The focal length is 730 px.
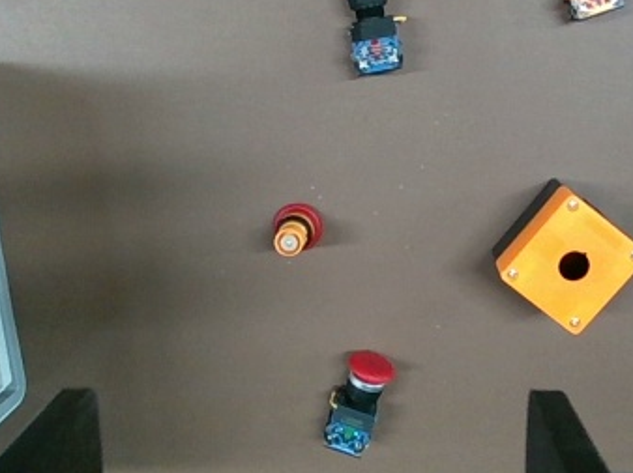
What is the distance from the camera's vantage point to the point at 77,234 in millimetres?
602

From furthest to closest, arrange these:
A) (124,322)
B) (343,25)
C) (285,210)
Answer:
(124,322) → (285,210) → (343,25)

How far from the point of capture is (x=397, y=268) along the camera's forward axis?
0.576 metres

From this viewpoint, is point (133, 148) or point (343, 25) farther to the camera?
point (133, 148)

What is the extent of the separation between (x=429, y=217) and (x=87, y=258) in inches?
10.96

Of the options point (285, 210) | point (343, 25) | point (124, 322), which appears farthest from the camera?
point (124, 322)

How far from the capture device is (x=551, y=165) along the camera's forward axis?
538 millimetres

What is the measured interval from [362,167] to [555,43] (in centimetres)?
17.2

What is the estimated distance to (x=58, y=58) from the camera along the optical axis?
0.564 meters

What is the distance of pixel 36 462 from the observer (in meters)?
0.131

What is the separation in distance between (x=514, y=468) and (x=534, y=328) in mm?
125

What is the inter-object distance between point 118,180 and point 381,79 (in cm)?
22.2

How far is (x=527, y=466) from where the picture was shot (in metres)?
0.155

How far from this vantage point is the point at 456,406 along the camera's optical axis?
601 millimetres

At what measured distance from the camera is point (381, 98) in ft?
1.774

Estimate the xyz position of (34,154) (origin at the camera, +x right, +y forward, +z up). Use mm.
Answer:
(-222, 588, 66)

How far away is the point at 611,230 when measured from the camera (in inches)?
19.17

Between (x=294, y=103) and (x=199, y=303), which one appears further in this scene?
(x=199, y=303)

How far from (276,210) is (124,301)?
14.9 centimetres

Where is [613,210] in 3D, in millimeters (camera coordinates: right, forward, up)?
(228, 541, 20)

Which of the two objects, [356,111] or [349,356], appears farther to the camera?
[349,356]

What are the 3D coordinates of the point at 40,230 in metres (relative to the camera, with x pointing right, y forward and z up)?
(-0.221, 0.605, 0.006)

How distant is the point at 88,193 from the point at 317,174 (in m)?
0.184
